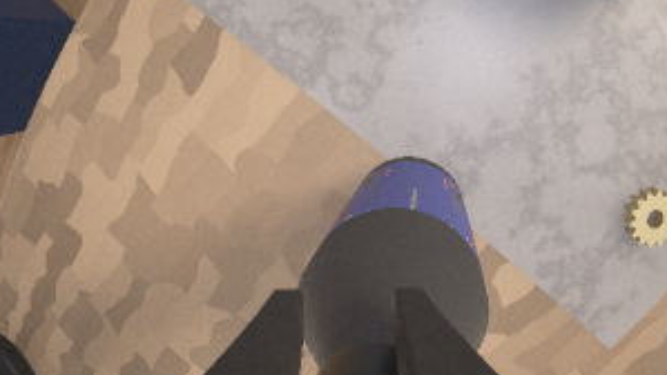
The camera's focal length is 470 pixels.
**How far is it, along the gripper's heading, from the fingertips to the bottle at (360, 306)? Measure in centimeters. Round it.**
Estimated 1 centimeter.

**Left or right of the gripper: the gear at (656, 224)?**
Easy: right.

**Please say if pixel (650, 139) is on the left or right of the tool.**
That's right.

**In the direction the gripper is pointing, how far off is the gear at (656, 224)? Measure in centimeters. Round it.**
12 centimeters along the approach axis.

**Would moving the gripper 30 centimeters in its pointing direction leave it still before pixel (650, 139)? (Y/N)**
N

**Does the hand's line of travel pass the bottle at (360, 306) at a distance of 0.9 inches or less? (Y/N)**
Y

